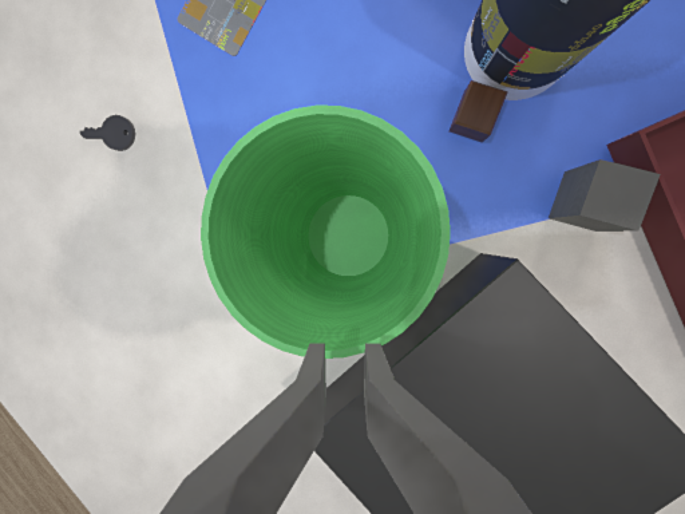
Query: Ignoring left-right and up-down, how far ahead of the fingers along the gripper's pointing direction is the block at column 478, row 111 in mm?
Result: Close to 129 mm.
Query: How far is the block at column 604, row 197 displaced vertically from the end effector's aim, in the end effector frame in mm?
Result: 43 mm up.
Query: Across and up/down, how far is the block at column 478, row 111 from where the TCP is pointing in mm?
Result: Roughly 84 mm right and 92 mm up.
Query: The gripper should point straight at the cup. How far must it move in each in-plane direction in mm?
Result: Needs 14 mm left and 13 mm up to point at the cup.
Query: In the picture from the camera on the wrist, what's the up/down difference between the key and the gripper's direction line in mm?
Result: That's 82 mm up, gripper frame.
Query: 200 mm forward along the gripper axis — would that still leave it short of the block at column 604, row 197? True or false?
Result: False.
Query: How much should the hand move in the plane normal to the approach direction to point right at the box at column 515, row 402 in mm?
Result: 92 mm right and 60 mm down should do it.
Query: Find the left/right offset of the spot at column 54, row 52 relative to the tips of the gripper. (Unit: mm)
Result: About 231 mm left.
